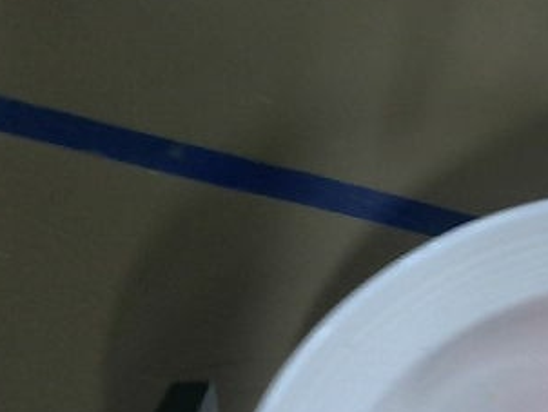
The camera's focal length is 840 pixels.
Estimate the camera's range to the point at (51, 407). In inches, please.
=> 10.9
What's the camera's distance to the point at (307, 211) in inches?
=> 10.2
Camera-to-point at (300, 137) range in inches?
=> 9.8
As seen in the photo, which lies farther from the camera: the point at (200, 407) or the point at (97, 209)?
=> point at (97, 209)
